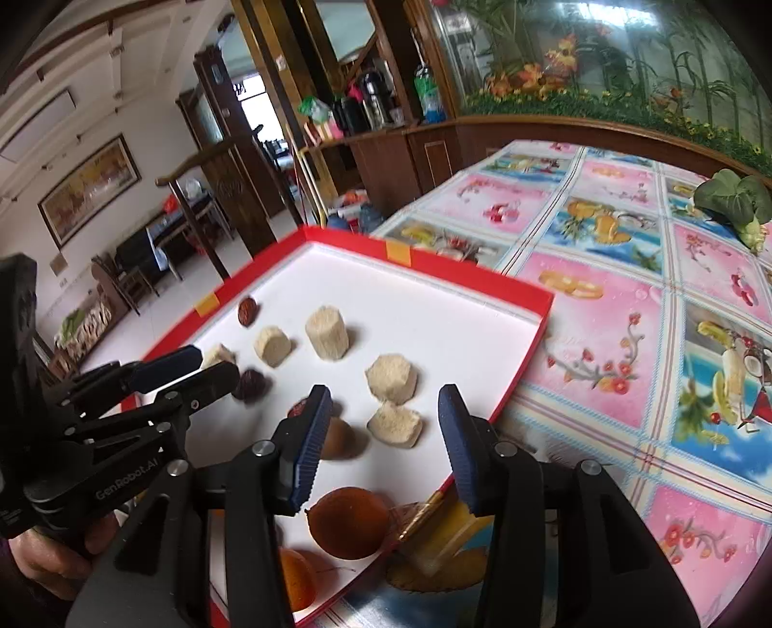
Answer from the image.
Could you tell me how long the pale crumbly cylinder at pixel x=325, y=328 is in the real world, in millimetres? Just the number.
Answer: 34
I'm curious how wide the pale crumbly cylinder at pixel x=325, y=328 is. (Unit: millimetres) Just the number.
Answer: 24
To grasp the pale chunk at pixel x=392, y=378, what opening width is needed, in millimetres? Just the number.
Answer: 27
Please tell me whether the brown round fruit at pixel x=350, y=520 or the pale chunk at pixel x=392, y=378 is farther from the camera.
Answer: pale chunk
